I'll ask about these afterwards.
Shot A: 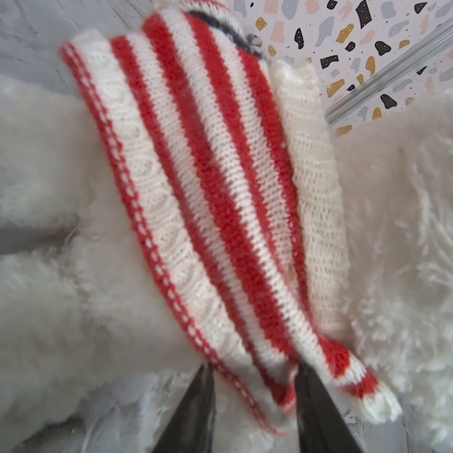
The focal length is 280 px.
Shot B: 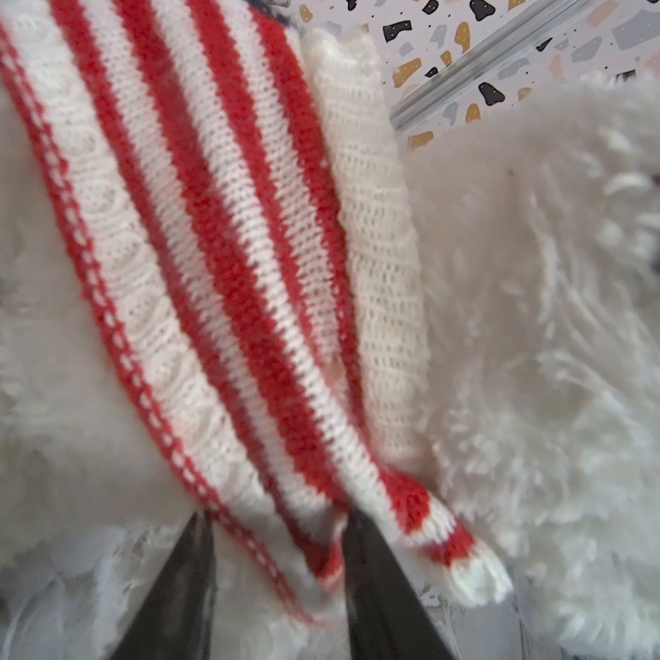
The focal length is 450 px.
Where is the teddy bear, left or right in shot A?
right
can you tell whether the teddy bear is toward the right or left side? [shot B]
right
